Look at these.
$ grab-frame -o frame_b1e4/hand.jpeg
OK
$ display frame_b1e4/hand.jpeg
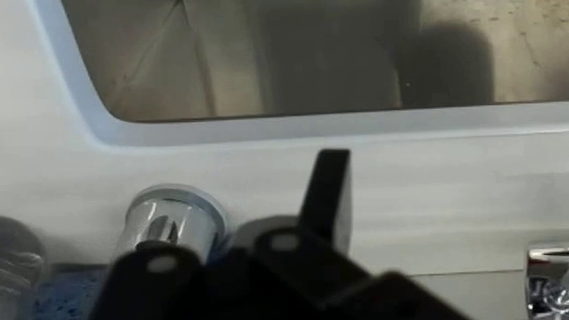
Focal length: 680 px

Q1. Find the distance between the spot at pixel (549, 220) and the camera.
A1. approx. 31.5 centimetres

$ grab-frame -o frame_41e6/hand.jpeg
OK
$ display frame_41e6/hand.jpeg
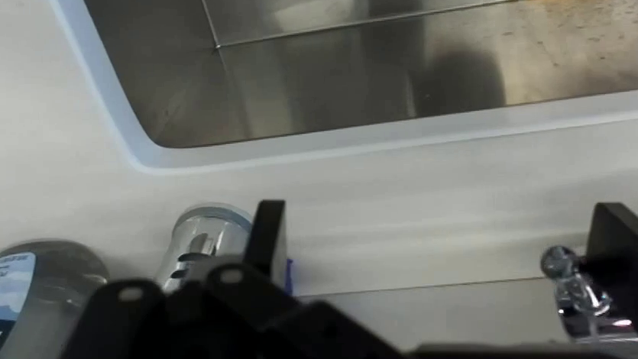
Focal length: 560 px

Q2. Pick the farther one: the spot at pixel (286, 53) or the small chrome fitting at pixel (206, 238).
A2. the spot at pixel (286, 53)

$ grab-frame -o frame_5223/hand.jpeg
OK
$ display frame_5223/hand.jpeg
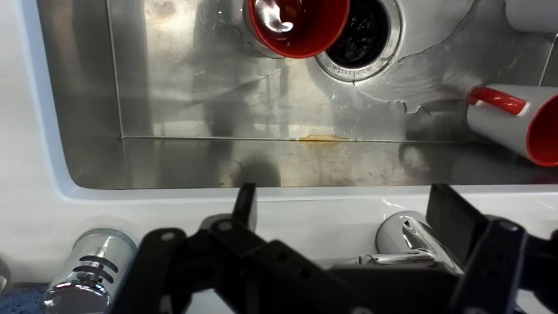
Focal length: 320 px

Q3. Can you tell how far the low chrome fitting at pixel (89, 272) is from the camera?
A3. approx. 20.1 centimetres

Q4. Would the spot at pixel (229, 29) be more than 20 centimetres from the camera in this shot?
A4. yes

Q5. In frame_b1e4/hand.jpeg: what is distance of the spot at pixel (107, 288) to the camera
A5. approx. 11.0 centimetres

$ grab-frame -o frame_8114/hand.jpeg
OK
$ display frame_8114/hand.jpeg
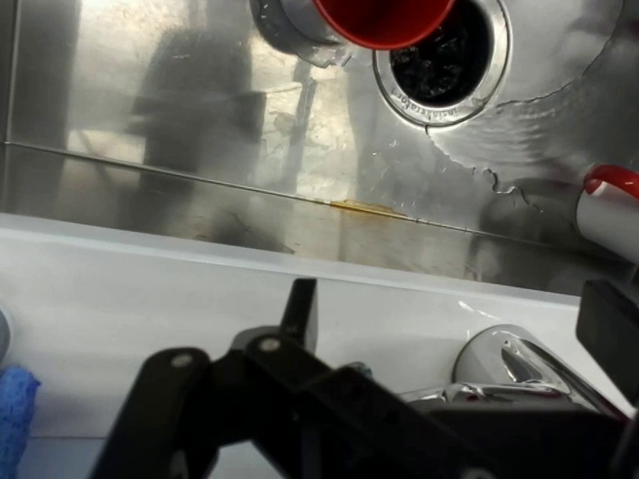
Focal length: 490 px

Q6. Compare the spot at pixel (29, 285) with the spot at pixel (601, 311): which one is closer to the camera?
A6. the spot at pixel (601, 311)

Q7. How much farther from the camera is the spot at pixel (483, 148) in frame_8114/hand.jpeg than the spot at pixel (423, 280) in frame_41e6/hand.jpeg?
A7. 11.7 centimetres

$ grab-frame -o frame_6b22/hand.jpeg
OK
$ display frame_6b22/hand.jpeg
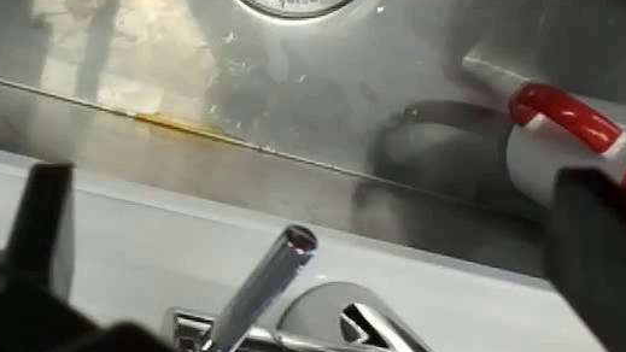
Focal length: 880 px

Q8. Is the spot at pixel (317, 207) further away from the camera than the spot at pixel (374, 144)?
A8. no

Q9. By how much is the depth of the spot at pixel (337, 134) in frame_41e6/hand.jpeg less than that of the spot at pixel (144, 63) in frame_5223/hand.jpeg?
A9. 9.8 centimetres

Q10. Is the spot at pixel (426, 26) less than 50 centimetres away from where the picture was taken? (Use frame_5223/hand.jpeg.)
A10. yes

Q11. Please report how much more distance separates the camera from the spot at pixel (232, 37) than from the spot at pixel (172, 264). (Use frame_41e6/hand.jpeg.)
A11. approx. 15.4 centimetres

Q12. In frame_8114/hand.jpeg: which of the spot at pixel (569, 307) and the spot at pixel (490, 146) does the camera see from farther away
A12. the spot at pixel (490, 146)

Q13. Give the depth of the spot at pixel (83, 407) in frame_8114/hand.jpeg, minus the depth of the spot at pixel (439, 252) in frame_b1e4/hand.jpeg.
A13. -12.4 centimetres

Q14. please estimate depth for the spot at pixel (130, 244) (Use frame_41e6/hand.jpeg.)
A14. approx. 29.8 centimetres

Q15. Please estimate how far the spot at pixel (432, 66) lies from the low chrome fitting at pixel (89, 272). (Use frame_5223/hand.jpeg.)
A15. approx. 43.3 centimetres

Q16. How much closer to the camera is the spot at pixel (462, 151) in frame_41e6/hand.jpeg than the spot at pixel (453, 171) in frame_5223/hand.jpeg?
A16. 11.4 centimetres

